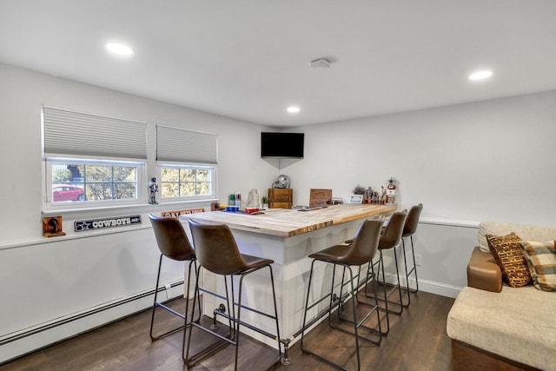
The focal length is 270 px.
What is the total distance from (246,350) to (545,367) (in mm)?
1933

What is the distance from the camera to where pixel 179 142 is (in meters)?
3.45

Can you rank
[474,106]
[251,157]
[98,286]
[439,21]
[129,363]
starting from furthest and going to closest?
[251,157] > [474,106] > [98,286] > [129,363] > [439,21]

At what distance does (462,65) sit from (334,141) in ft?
7.49

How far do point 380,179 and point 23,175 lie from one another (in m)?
4.00

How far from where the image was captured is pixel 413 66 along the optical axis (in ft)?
7.27

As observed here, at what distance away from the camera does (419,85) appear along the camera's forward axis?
8.76 ft

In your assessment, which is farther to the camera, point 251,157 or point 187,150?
point 251,157

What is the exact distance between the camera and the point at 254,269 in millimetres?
1909

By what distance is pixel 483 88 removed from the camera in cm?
274

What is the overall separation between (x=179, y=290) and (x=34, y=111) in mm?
2325

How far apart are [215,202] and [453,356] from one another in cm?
305

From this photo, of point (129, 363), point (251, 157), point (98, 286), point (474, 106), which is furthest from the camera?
point (251, 157)

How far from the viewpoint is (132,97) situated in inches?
117

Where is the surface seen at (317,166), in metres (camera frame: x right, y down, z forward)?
(0.67, -0.32, 4.60)

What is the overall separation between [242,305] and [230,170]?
2175mm

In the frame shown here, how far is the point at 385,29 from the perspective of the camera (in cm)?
168

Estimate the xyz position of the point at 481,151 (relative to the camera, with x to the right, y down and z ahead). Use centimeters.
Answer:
(241, -40, 322)

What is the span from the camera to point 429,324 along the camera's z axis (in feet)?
8.69

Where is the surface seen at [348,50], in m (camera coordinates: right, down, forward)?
(0.51, -0.97, 1.95)

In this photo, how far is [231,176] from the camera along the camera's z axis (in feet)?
13.7

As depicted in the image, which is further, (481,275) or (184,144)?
(184,144)

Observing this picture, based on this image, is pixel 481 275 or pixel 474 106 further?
pixel 474 106
